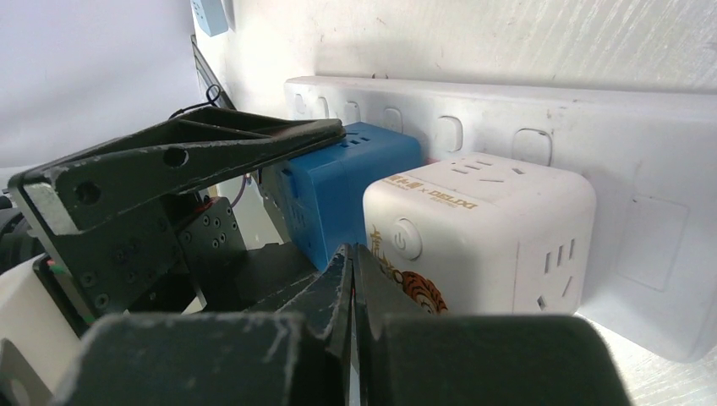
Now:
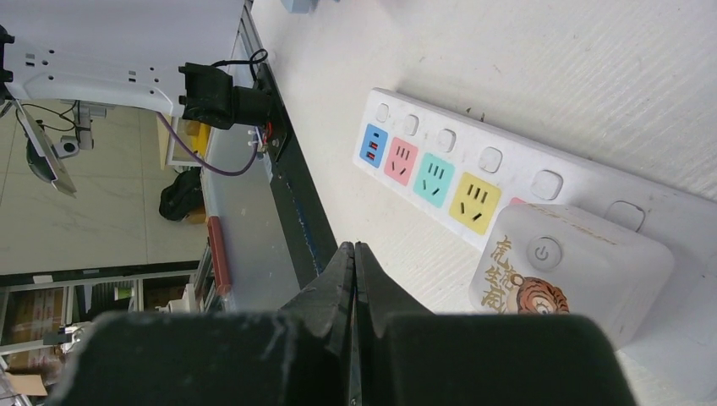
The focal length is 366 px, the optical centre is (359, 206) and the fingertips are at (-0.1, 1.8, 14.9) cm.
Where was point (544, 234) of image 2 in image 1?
[401, 215]
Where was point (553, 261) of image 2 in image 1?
[415, 247]
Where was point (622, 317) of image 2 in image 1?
[526, 291]
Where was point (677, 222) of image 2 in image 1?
[584, 138]
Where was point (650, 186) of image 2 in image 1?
[547, 99]
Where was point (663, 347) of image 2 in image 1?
[620, 302]
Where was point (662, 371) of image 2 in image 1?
[627, 332]
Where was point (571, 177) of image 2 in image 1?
[467, 116]
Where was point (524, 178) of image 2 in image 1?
[427, 133]
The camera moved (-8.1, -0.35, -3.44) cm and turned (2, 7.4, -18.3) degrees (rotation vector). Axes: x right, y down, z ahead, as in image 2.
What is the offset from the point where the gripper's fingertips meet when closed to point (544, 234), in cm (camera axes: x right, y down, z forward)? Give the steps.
Match in image 1: (401, 215)
Lens distortion: small
Corrected for the turn = (401, 215) rotated by (-2, -7.4, 18.3) degrees = (347, 233)
Parallax in x = 347 − 544 = -197 px
Pixels from centre = 347 − 359 = -12 px
Depth = (focal length × move right − pixels from centre × move ahead) / parallax = (366 × (-8.1) − (-12) × (-3.44)) / (-197) = (-2964.6 − 41.28) / (-197) = -3005.88 / (-197) = 15.3 cm
Right of the camera = (x − centre x) × depth / focal length = (544 − 359) × 15.3 / 366 = 7.7 cm
Down from the camera = (y − centre y) × depth / focal length = (234 − 206) × 15.3 / 366 = 1.2 cm
Offset = (right, down, depth) − fingertips = (7.7, 1.2, 15.3) − (-0.1, 1.8, 14.9) = (7.8, -0.6, 0.4) cm
Between the fingers? no
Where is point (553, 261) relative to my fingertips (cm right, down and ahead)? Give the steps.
Match in image 1: (415, 247)
Lens distortion: small
Corrected for the turn = (415, 247) rotated by (-2, -7.4, 18.3) degrees = (351, 267)
Parallax in x = 351 − 553 = -202 px
Pixels from centre = 351 − 359 = -8 px
Depth = (focal length × move right − pixels from centre × move ahead) / parallax = (366 × (-8.1) − (-8) × (-3.44)) / (-202) = (-2964.6 − 27.52) / (-202) = -2992.12 / (-202) = 14.8 cm
Right of the camera = (x − centre x) × depth / focal length = (553 − 359) × 14.8 / 366 = 7.8 cm
Down from the camera = (y − centre y) × depth / focal length = (261 − 206) × 14.8 / 366 = 2.2 cm
Offset = (right, down, depth) − fingertips = (7.8, 2.2, 14.8) − (-0.1, 1.8, 14.9) = (7.9, 0.4, -0.1) cm
Between the fingers? no
